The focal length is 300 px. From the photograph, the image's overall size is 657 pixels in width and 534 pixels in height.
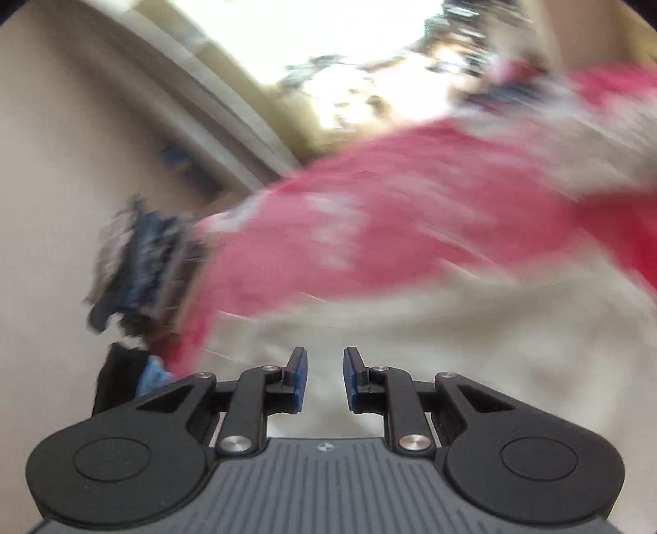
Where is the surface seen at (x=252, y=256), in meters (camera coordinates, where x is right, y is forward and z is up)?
(-0.109, 0.452, 0.039)

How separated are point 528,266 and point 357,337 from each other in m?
0.148

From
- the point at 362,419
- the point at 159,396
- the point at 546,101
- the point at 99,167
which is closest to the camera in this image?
the point at 159,396

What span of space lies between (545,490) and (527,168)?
289 mm

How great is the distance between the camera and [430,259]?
0.831 feet

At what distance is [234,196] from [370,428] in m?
1.419

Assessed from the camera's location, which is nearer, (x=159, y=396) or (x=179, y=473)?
(x=179, y=473)

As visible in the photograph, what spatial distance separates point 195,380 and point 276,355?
228mm

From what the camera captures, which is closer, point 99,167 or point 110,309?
point 110,309

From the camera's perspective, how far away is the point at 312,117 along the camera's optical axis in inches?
73.93

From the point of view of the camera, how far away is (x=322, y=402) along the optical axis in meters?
0.234

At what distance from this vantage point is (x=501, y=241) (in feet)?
0.715

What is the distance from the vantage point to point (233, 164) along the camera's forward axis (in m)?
1.352

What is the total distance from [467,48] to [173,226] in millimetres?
1854

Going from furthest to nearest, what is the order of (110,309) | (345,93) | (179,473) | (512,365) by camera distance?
(345,93) > (110,309) > (512,365) > (179,473)

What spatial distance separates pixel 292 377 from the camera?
0.299 ft

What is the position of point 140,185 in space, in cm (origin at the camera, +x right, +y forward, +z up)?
(-89.6, 124.5, 47.5)

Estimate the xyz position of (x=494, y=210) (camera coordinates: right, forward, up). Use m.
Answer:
(0.148, 0.237, 0.064)

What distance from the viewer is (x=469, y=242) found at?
0.237 meters

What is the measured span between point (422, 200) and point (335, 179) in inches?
6.65

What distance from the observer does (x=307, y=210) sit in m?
0.426

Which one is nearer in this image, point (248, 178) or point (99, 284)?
point (99, 284)

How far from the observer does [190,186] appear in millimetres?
1426
